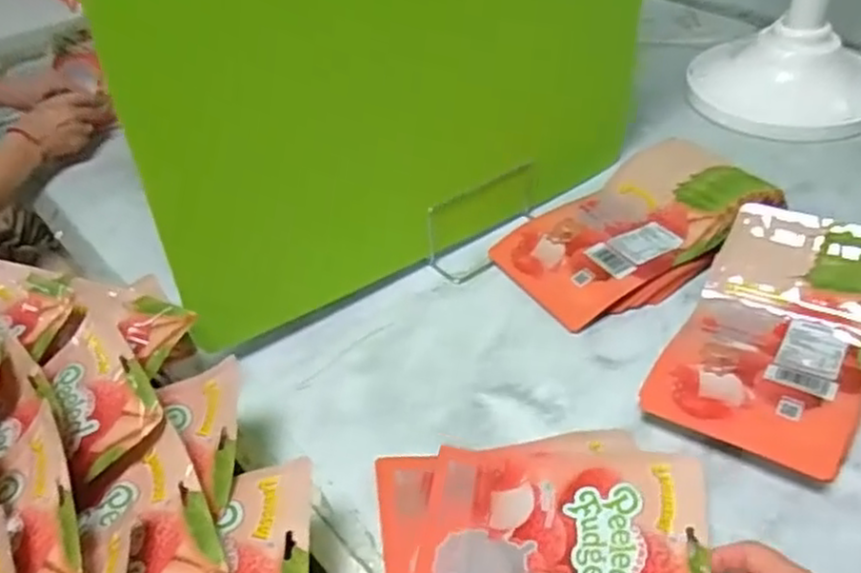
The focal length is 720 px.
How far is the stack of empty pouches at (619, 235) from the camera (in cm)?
80.3
